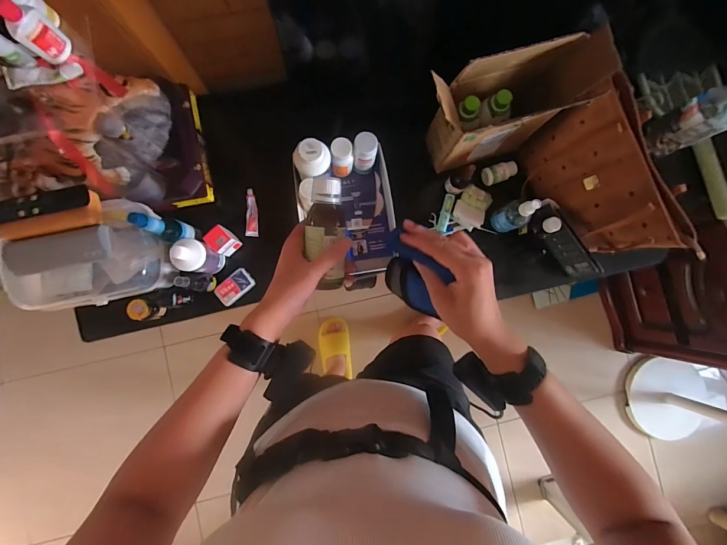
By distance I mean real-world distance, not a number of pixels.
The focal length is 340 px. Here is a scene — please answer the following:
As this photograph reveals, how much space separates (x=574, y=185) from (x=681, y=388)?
3.675ft

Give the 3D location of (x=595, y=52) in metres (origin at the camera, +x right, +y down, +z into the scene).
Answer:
(0.380, -0.361, 0.565)

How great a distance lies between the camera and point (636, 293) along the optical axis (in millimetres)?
1204

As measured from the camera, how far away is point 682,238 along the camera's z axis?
59.9cm

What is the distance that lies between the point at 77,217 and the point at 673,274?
150.3 cm

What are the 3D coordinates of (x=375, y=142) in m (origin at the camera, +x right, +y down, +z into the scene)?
(0.025, -0.263, 0.700)

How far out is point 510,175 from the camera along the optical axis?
783 mm

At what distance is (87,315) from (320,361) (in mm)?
719

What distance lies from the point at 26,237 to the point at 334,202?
56.0cm

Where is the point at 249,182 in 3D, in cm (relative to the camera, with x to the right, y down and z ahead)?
(-32.8, -25.8, 99.2)

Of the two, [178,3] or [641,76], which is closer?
[178,3]

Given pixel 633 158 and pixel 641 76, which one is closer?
pixel 633 158

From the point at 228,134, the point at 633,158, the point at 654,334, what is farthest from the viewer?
the point at 654,334

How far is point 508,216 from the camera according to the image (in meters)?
0.72

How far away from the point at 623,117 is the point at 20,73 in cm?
89.5

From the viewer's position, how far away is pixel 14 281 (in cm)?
62.8

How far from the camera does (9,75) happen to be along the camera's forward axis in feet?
1.39

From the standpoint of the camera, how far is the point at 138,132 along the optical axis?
615 millimetres

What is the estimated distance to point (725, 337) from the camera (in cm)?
93.4

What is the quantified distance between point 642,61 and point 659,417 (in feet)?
4.29

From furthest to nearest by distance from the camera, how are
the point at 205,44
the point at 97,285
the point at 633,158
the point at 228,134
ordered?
1. the point at 228,134
2. the point at 205,44
3. the point at 97,285
4. the point at 633,158

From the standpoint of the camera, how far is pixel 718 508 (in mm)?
1241

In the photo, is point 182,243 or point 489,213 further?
point 489,213
